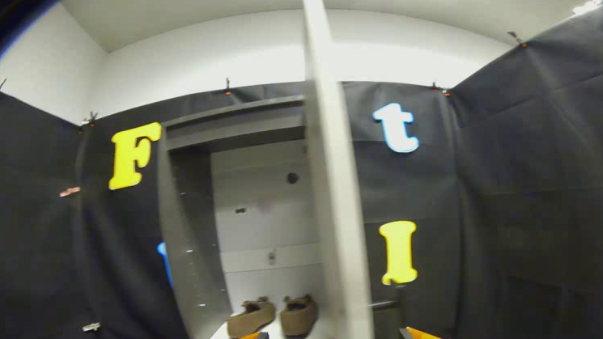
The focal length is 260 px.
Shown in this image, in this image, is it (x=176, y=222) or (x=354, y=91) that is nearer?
(x=176, y=222)

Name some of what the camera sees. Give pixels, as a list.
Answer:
- shoe cabinet door [341, 243]

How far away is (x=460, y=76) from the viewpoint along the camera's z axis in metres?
1.32

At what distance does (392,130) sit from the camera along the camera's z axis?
1.20m

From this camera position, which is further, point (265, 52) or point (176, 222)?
point (265, 52)

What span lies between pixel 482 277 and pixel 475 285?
6.0 cm

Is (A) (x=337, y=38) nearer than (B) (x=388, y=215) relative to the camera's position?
No

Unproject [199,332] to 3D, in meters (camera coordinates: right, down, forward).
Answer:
(-0.274, 0.438, 0.505)

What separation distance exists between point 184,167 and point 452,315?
1376 mm

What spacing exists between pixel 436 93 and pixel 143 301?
5.991ft

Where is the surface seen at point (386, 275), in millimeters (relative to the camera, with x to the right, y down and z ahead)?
(368, 524, 1026)

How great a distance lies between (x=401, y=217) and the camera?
1.09m

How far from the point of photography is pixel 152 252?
0.89 meters

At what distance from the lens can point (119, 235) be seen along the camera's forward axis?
35.44 inches

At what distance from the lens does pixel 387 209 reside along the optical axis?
1103 millimetres

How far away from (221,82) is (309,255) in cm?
103.8

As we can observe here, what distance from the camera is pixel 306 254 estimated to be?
779 mm

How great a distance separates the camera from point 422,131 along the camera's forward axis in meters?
1.21
